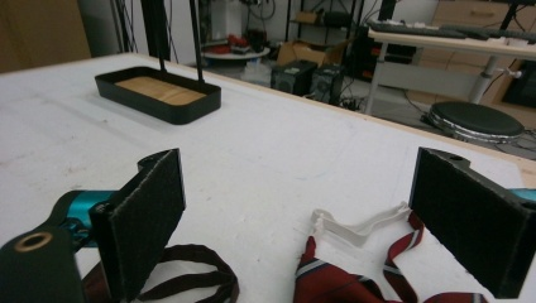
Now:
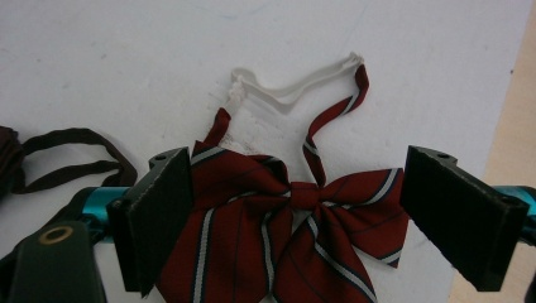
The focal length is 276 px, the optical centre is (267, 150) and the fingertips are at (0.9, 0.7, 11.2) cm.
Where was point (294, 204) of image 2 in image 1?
out of view
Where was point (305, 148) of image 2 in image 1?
[386, 272]
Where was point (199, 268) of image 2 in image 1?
out of view
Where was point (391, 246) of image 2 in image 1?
out of view
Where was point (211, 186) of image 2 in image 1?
[314, 299]
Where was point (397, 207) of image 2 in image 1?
out of view
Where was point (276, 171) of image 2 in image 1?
[369, 289]
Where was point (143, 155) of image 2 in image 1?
[243, 275]
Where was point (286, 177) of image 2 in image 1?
[381, 294]
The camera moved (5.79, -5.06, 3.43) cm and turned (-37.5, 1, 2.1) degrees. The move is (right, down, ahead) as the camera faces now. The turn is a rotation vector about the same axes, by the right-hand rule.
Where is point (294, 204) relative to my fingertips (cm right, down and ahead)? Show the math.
In image 1: out of view, so can't triangulate
Depth: about 15.6 cm
Right of the camera = (x - centre x) * depth / focal length = (294 - 267) * 15.6 / 276 = 1.5 cm
Down from the camera = (y - centre y) * depth / focal length = (204 - 150) * 15.6 / 276 = 3.1 cm
From the fingertips = (right, down, depth) - fingertips = (1.5, 3.1, 15.6) - (0.9, 0.7, 11.2) = (0.6, 2.4, 4.4) cm
Would the fingertips close on that exact spot? no
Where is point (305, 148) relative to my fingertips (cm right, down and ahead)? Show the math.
In image 1: (386, 272)
Lens distortion: small
Without the rotation = (386, 272) rotated by (37.5, -1, -2.1) degrees = (375, 79)
Disparity in x = 375 - 305 = 70 px
Pixels from centre = 375 - 267 = 108 px
Depth = (focal length * move right - pixels from centre * move ahead) / disparity = (276 * 5.79 - 108 * 3.43) / 70 = (1598.04 - 370.44) / 70 = 1227.6 / 70 = 17.5 cm
Right of the camera = (x - centre x) * depth / focal length = (305 - 267) * 17.5 / 276 = 2.4 cm
Down from the camera = (y - centre y) * depth / focal length = (148 - 150) * 17.5 / 276 = -0.1 cm
From the fingertips = (right, down, depth) - fingertips = (2.4, -0.1, 17.5) - (0.9, 0.7, 11.2) = (1.5, -0.8, 6.3) cm
Would the fingertips close on that exact spot? no
